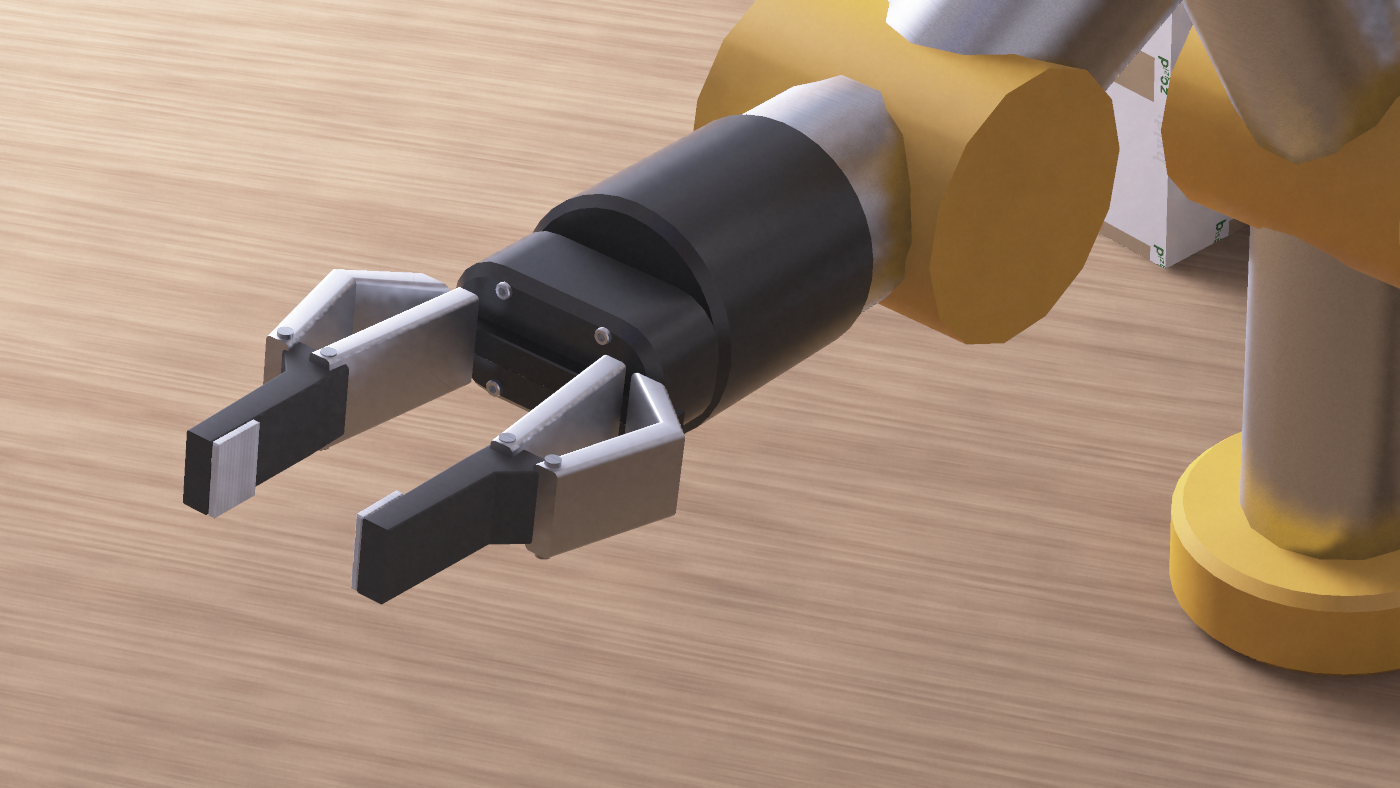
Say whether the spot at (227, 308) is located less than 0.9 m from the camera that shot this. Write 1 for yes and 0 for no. 0
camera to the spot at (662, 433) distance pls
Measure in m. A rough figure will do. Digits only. 1.1
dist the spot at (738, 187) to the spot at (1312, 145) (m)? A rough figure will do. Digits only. 0.3
